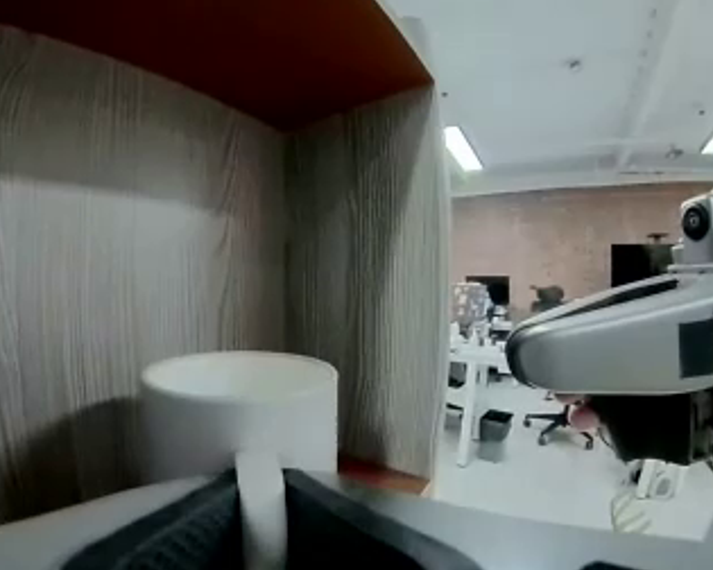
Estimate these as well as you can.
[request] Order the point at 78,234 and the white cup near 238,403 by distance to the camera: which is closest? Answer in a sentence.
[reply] Between the point at 78,234 and the white cup near 238,403, the one closer to the camera is the white cup near 238,403.
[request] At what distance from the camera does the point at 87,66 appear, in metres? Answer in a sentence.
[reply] From where the picture was taken, the point at 87,66 is about 0.128 metres away.
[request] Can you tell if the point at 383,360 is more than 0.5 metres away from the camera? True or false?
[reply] false
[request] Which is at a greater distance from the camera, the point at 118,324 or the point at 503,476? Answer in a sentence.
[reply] Between the point at 503,476 and the point at 118,324, the one that lies farther from the camera is the point at 503,476.
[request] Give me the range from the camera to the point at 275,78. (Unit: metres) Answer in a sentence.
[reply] From the look of it, the point at 275,78 is 0.199 metres from the camera.
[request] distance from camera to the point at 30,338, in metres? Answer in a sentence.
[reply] From the look of it, the point at 30,338 is 0.108 metres from the camera.
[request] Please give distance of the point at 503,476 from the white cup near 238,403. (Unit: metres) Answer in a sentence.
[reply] Going straight from the point at 503,476 to the white cup near 238,403 covers 2.445 metres.
